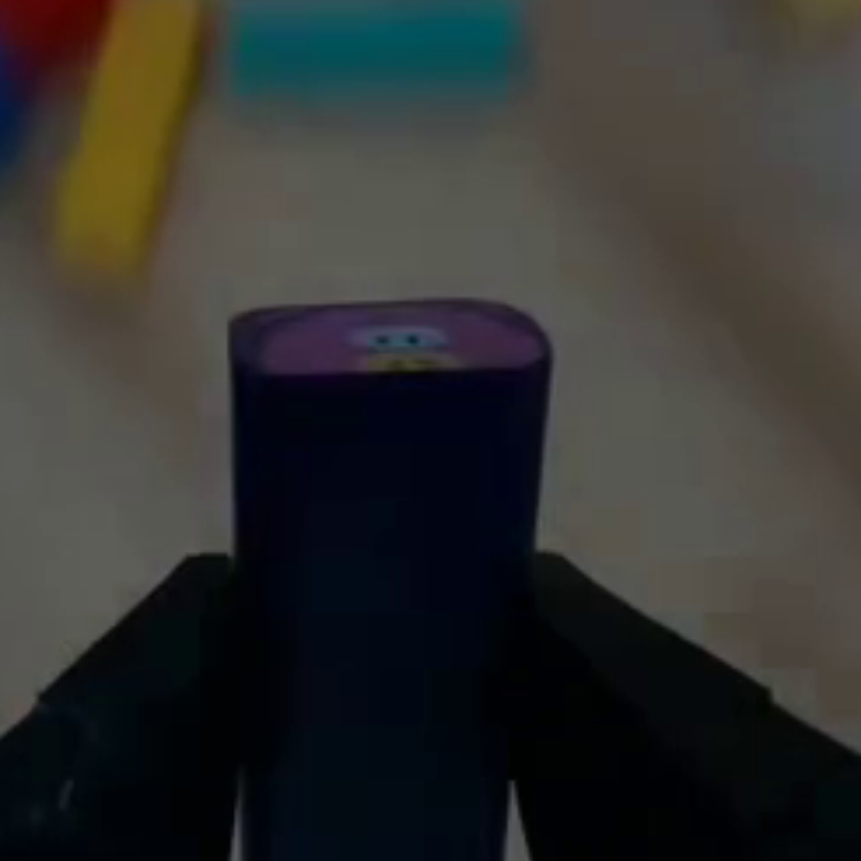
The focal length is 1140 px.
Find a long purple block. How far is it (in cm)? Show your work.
Pixel: (383, 579)
Opposite edges: (253, 666), (509, 666)
Apparent size = 509 − 253 = 256 px
True size ≈ 2.1 cm
Depth = focal length × true size ÷ apparent size = 1140 × 2.1 ÷ 256 = 9.4 cm
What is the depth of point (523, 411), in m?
0.088
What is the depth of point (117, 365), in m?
0.304
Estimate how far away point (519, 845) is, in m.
0.279
